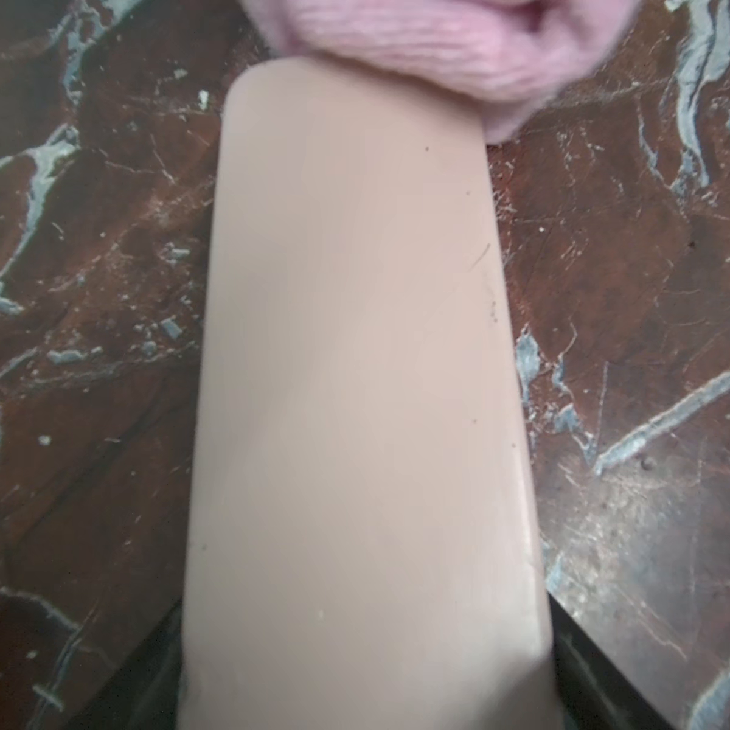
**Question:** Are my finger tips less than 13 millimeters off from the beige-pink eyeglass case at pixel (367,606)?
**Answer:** no

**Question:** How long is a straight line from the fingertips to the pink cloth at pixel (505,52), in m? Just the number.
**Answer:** 0.120

